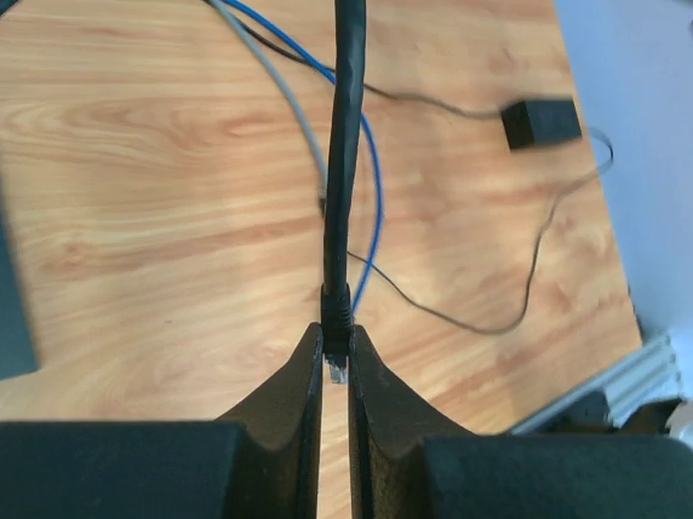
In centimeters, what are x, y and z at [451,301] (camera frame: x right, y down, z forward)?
(11.2, 4.6, 50.7)

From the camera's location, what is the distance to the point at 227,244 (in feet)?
1.269

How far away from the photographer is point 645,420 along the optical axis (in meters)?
0.466

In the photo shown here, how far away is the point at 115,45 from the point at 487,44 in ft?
1.459

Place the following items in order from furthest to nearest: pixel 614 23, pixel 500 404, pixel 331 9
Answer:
pixel 614 23 → pixel 500 404 → pixel 331 9

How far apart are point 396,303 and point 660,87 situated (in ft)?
1.676

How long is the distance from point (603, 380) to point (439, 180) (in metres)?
0.363

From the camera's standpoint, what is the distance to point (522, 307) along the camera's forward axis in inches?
22.29

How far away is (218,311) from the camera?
0.375m

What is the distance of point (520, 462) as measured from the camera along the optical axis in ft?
0.105

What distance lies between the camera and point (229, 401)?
368 mm

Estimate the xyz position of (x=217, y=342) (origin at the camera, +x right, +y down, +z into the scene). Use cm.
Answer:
(-10.2, 6.6, 37.0)

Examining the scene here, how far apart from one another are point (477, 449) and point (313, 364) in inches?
3.06

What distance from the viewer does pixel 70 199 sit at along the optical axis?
33.2 cm

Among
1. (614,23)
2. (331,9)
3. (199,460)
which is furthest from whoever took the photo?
(614,23)

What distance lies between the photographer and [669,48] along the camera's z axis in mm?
640

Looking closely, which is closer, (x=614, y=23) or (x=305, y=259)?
(x=305, y=259)

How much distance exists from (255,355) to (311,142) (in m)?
0.201

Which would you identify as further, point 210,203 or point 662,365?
point 662,365

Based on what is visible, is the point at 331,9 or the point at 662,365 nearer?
the point at 331,9

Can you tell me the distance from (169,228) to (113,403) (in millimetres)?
134

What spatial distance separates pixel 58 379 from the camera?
12.21 inches

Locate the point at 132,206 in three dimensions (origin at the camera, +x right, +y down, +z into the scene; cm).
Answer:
(-16.1, -4.0, 35.3)
